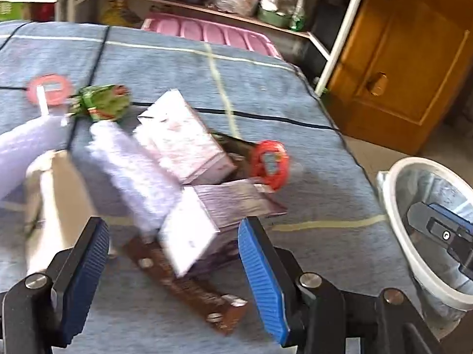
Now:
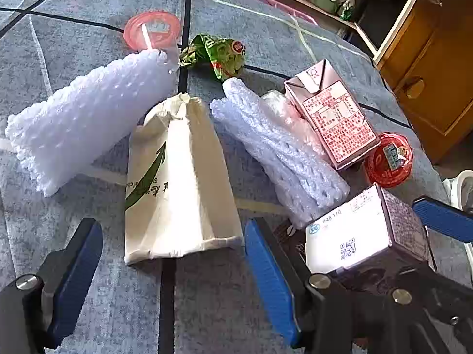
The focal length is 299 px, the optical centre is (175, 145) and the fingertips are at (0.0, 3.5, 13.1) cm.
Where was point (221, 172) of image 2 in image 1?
[82, 203]
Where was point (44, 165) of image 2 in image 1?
out of view
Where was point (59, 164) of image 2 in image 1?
out of view
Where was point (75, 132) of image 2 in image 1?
out of view
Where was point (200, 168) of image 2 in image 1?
[60, 203]
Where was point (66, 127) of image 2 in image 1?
out of view
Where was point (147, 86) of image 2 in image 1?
[36, 141]
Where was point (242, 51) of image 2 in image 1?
[125, 93]
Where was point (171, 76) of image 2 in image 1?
[60, 128]
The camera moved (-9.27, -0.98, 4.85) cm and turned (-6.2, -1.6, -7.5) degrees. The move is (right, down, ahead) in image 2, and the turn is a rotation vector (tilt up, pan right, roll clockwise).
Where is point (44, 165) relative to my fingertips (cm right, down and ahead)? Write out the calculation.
Match in image 1: out of view, so can't triangulate
Estimated depth ≈ 12.2 cm
Right of the camera ≈ -5.8 cm
Down from the camera ≈ 0.9 cm
Offset = (right, down, depth) − fingertips = (-5.8, 0.9, 12.2) − (0.0, 3.5, 13.1) = (-5.8, -2.6, -0.9) cm
Between the fingers? no
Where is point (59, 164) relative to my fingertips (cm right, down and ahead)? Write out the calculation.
Match in image 1: out of view, so can't triangulate
Estimated depth ≈ 12.5 cm
Right of the camera ≈ -5.2 cm
Down from the camera ≈ 0.8 cm
Offset = (right, down, depth) − fingertips = (-5.2, 0.8, 12.5) − (0.0, 3.5, 13.1) = (-5.2, -2.7, -0.6) cm
Between the fingers? no
